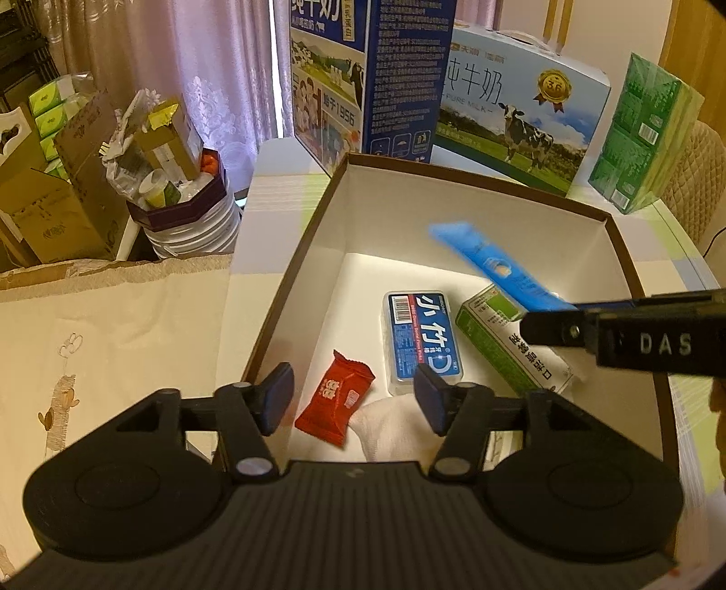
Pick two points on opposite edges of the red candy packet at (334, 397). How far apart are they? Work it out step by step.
Physical size ~ 3.2 cm
Edges: (316, 389), (357, 408)
Apparent size = sqrt((357 - 316)**2 + (408 - 389)**2) = 45 px
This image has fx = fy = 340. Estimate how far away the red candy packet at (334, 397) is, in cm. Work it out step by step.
Depth = focal length * physical size / apparent size = 340 * 3.2 / 45 = 24.2 cm
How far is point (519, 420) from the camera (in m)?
0.08
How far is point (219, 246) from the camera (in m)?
0.90
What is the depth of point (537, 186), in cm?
43.9
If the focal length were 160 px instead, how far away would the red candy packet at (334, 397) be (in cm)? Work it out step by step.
Depth = focal length * physical size / apparent size = 160 * 3.2 / 45 = 11.4 cm
